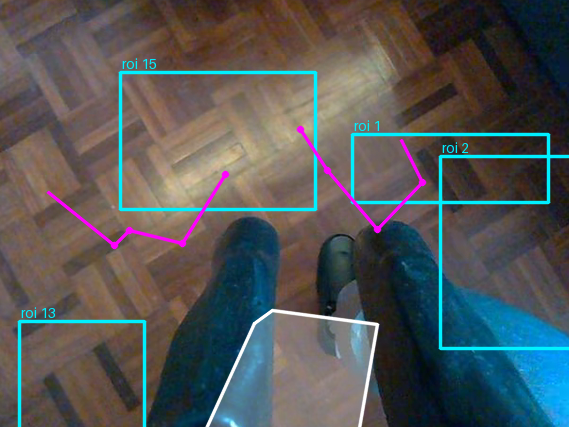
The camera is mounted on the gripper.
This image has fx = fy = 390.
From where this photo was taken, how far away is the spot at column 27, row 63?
approx. 26.5 inches
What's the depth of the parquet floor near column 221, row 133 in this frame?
approx. 26.2 inches
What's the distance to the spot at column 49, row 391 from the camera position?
approx. 25.5 inches
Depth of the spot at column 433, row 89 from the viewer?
approx. 26.4 inches
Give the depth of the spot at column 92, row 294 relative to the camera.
approx. 25.9 inches
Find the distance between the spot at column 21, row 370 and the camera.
approx. 25.6 inches
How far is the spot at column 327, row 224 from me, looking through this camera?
approx. 26.0 inches
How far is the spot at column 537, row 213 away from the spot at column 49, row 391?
approx. 35.8 inches
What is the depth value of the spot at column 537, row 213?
approx. 26.3 inches
